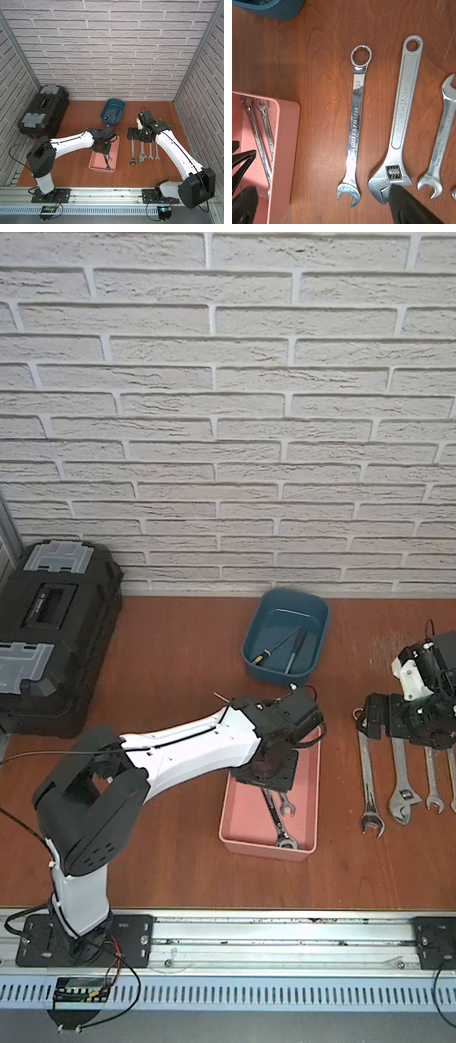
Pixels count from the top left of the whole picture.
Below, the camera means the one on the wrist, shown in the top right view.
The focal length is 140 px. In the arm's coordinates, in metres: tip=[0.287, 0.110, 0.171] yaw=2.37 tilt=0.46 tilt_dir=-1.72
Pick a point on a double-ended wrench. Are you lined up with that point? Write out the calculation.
Double-ended wrench: pixel (444, 134)
Going straight down, the gripper lands at: (352, 138)
Gap right in the image ≈ 0.131 m
Gap up in the image ≈ 0.016 m
Image right, in the arm's axes = (cos(yaw), sin(yaw)) = (cos(2.37), sin(2.37)) = (-0.717, 0.697)
Image up, in the arm's axes = (-sin(yaw), cos(yaw)) = (-0.697, -0.717)
Move = gap right × image right + gap up × image up = 0.131 × (-0.717, 0.697) + 0.016 × (-0.697, -0.717) = (-0.105, 0.080) m
New position = tip + move = (0.287, 0.110) + (-0.105, 0.080) = (0.182, 0.190) m
Distance to move = √((-0.105)² + 0.080²) = 0.132 m
Lined up (within 0.02 m)? 0.132 ≥ 0.02, so no
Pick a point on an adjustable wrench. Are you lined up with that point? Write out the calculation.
Adjustable wrench: pixel (400, 125)
Going straight down, the gripper lands at: (352, 138)
Gap right in the image ≈ 0.072 m
Gap up in the image ≈ 0.025 m
Image right, in the arm's axes = (cos(yaw), sin(yaw)) = (cos(2.37), sin(2.37)) = (-0.717, 0.697)
Image up, in the arm's axes = (-sin(yaw), cos(yaw)) = (-0.697, -0.717)
Move = gap right × image right + gap up × image up = 0.072 × (-0.717, 0.697) + 0.025 × (-0.697, -0.717) = (-0.069, 0.032) m
New position = tip + move = (0.287, 0.110) + (-0.069, 0.032) = (0.218, 0.142) m
Distance to move = √((-0.069)² + 0.032²) = 0.076 m
Lined up (within 0.02 m)? 0.076 ≥ 0.02, so no
